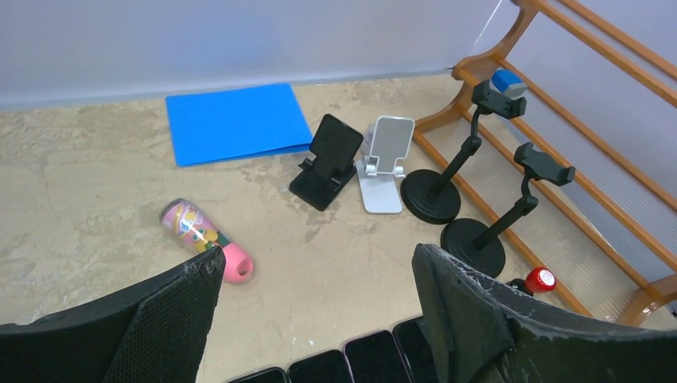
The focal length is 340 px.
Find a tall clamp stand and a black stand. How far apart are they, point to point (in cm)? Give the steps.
Tall clamp stand: at (431, 199), depth ≈ 59.2 cm
Black stand: at (327, 173), depth ≈ 52.6 cm
Gap across the image ≈ 18.0 cm
Depth gap = 59.2 − 52.6 = 6.6 cm
Distance = √(gap across the image² + depth gap²) = √(18.0² + 6.6²) = 19.2 cm
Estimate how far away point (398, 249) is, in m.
0.537
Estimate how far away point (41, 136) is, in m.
0.489
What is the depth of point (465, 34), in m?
0.850
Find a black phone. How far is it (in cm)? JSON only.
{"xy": [409, 337], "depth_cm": 45.0}
